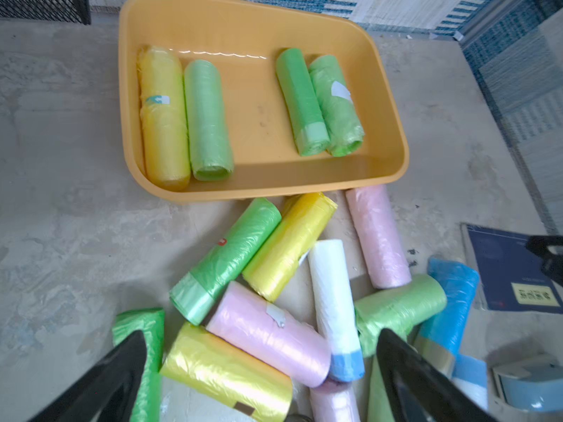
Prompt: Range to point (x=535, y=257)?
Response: Close to 18.6 in.

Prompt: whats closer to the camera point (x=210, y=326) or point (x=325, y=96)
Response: Point (x=210, y=326).

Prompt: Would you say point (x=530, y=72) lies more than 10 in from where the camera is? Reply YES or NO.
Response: YES

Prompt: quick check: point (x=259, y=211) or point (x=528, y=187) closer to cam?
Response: Closer: point (x=259, y=211)

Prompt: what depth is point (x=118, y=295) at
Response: It's 9.2 in away.

